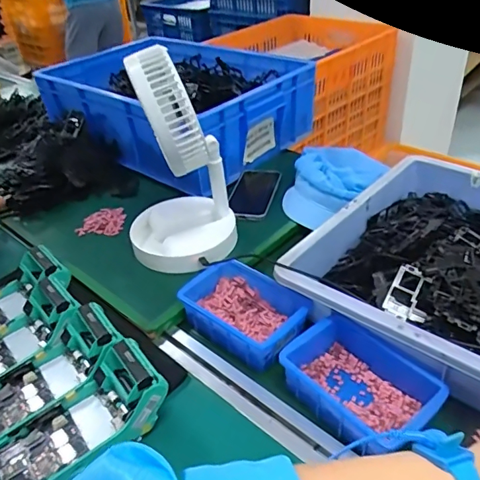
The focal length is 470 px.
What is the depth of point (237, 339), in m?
0.567
